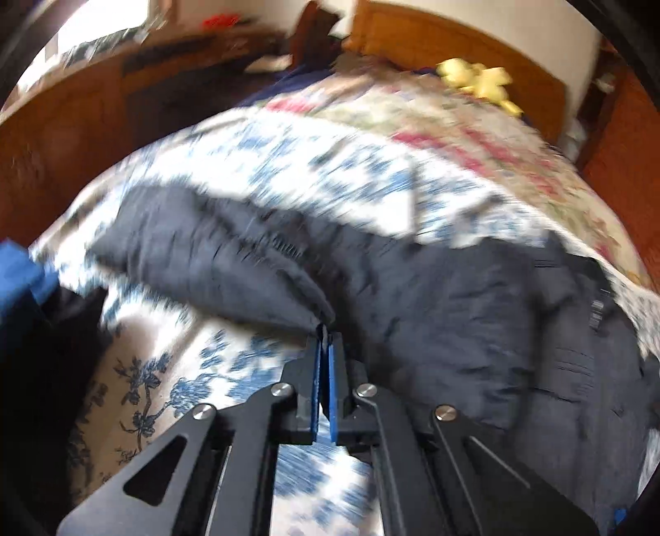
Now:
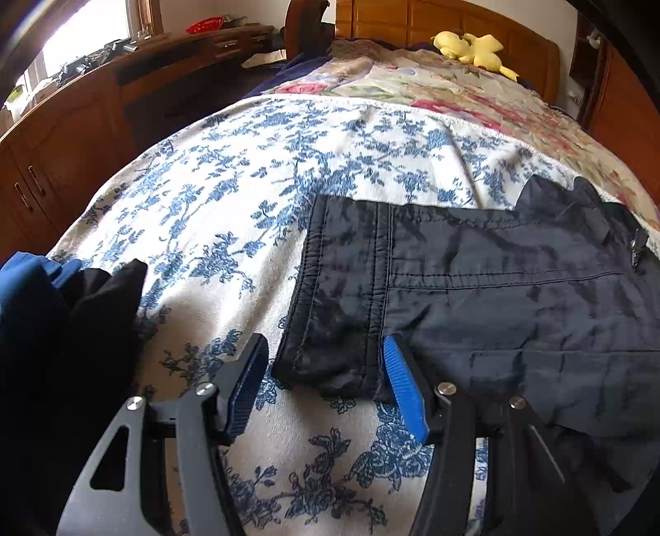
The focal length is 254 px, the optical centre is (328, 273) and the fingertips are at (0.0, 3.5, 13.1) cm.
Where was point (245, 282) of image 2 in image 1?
[182, 313]
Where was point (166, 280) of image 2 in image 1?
[124, 298]
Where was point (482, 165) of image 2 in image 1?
[440, 214]
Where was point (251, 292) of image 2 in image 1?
[184, 324]
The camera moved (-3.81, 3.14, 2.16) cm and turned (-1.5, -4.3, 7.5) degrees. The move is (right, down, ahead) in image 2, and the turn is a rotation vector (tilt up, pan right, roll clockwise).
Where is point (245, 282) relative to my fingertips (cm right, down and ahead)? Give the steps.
Same point in image 1: (182, 313)
Lens distortion: too large to triangulate
Estimated depth: about 14.0 cm
Right of the camera = (x - centre x) * depth / focal length = (245 - 328) * 14.0 / 254 = -4.6 cm
Down from the camera = (y - centre y) * depth / focal length = (282 - 273) * 14.0 / 254 = 0.5 cm
From the fingertips = (right, down, depth) - fingertips = (-4.6, 0.5, 14.0) - (0.0, 3.5, 13.1) = (-4.6, -3.0, 0.9) cm
Would the fingertips close on that exact spot? no
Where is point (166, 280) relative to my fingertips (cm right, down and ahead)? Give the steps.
Same point in image 1: (124, 298)
Lens distortion: too large to triangulate
Estimated depth: about 14.0 cm
Right of the camera: about -10.5 cm
Down from the camera: about 0.4 cm
From the fingertips = (right, down, depth) - fingertips = (-10.5, 0.4, 14.0) - (0.0, 3.5, 13.1) = (-10.5, -3.1, 0.9) cm
Would the fingertips close on that exact spot? no
